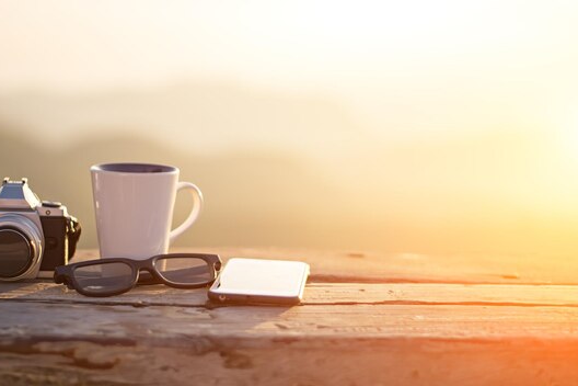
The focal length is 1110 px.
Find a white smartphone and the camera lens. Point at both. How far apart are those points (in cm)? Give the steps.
White smartphone: at (261, 282), depth ≈ 96.1 cm
Camera lens: at (11, 247), depth ≈ 96.4 cm
Gap across the image ≈ 21.8 cm
Depth gap = 96.4 − 96.1 = 0.3 cm
Straight-line distance = √(gap across the image² + depth gap²) = √(21.8² + 0.3²) = 21.8 cm
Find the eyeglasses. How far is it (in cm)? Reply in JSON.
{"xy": [130, 273], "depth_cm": 96.3}
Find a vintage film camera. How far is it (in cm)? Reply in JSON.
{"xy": [2, 235], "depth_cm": 96.2}
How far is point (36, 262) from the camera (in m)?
0.974
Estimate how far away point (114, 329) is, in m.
0.855
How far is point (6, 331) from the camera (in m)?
0.847
